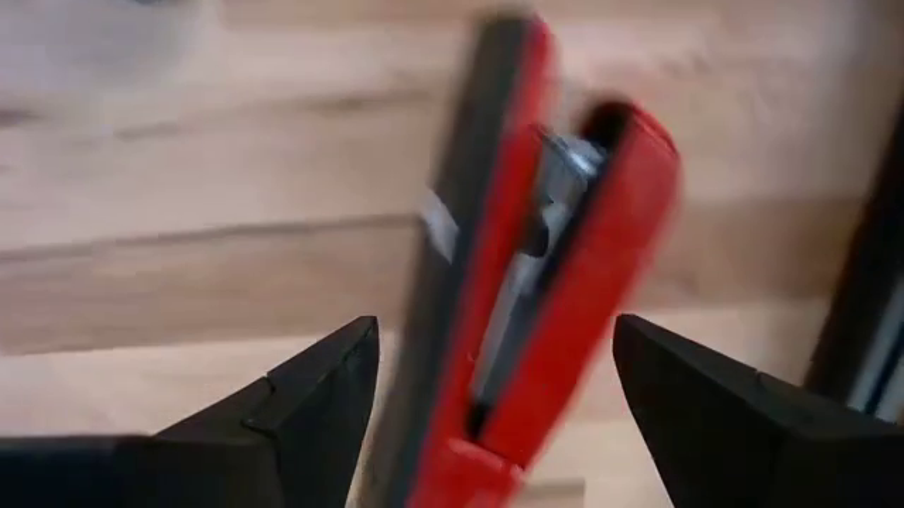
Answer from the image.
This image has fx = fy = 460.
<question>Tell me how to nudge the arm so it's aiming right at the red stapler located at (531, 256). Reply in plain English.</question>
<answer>Getting the TCP in line with the red stapler located at (531, 256) takes 0.8 centimeters to the right and 1.5 centimeters up.</answer>
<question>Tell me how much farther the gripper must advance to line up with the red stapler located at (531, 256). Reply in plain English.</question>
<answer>The remaining forward travel before the fingers are even with the red stapler located at (531, 256) is 1.2 centimeters.</answer>
